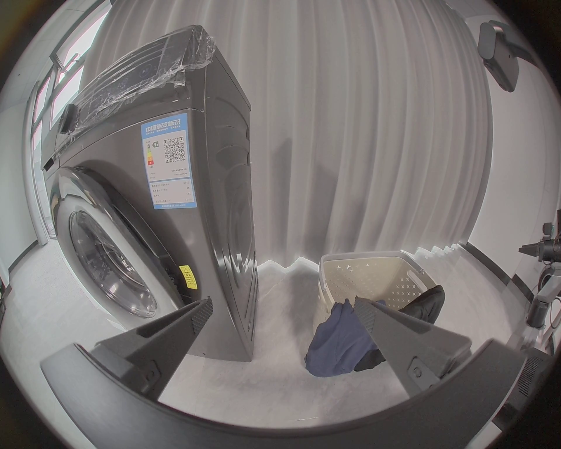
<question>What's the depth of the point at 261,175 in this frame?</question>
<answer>712 mm</answer>
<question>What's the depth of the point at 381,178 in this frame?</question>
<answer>736 mm</answer>
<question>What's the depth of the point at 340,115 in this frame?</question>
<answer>554 mm</answer>
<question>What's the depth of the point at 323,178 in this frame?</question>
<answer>724 mm</answer>
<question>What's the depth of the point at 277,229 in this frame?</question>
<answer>833 mm</answer>
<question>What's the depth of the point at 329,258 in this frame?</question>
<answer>485 mm</answer>
